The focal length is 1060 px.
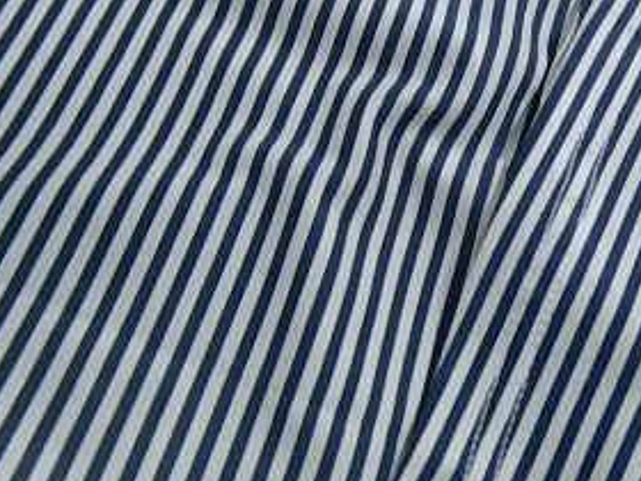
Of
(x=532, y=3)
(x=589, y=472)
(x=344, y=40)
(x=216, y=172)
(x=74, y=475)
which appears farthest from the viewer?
(x=532, y=3)

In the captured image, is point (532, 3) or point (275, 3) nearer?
point (275, 3)

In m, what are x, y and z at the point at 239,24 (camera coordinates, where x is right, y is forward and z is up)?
(-0.021, 0.275, 0.055)

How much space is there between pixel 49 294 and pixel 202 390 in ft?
0.13

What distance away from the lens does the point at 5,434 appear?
0.680ft

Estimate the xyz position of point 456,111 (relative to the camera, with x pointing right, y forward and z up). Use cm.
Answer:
(3.5, 27.6, 3.3)

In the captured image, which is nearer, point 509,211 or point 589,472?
point 589,472

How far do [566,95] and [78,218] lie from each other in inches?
5.13

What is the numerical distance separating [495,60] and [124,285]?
0.392 ft

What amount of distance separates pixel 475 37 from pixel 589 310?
0.08 m

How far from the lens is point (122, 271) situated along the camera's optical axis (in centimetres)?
23.2

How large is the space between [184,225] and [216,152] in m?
0.02

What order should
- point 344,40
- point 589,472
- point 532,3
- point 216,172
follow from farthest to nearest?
point 532,3 → point 344,40 → point 216,172 → point 589,472

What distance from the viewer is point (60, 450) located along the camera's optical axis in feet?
0.69

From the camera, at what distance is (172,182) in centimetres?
24.4

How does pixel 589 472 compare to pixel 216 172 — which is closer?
pixel 589 472

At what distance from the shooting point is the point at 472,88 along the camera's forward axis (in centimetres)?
27.9

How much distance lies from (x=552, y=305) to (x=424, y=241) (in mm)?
34

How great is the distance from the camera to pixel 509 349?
242 mm

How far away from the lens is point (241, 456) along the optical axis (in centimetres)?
21.9

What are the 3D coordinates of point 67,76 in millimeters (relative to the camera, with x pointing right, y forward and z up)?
(-60, 255, 39)

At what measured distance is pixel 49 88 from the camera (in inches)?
9.92

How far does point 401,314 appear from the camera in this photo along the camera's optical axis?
0.24m
